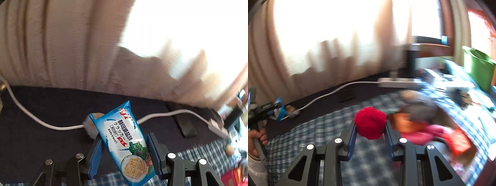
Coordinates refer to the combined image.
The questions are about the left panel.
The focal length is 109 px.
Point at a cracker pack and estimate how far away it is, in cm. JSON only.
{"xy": [126, 147], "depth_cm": 10.4}
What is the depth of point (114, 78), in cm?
32.4
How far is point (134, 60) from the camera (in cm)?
28.6
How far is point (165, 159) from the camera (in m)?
0.070
